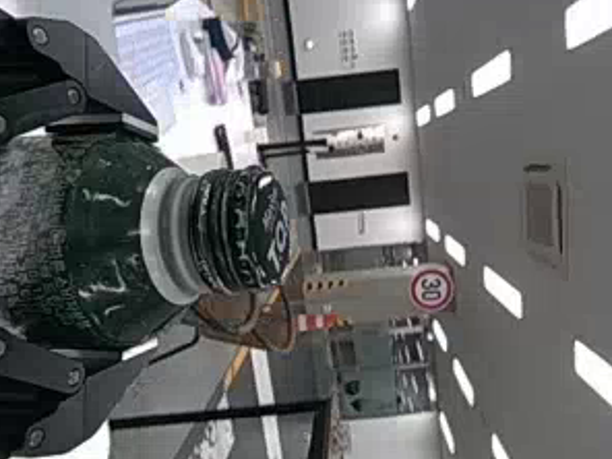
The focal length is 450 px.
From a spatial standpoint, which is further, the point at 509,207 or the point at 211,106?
the point at 509,207

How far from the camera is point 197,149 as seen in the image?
47.83 inches

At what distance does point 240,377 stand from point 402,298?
2752 millimetres

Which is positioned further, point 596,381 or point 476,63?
point 476,63

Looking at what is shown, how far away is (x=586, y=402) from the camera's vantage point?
3176 millimetres

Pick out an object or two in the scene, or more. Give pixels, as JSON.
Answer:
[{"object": "dark bottle", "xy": [112, 230]}]

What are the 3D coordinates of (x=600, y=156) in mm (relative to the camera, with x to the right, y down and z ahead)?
(1870, -467, 2684)

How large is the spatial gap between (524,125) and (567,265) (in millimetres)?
1341

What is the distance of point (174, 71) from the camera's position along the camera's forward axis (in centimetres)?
109.4

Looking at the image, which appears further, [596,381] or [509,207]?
[509,207]

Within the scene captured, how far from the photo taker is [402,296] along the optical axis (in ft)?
19.199

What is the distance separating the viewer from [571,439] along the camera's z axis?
3.468m

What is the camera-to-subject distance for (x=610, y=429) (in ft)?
9.377

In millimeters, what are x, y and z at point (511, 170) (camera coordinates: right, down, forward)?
(2020, -578, 4239)

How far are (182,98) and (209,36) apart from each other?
1.111 feet

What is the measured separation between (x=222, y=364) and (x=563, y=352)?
2729mm

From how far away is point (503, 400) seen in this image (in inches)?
204.70

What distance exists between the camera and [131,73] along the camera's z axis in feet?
2.806
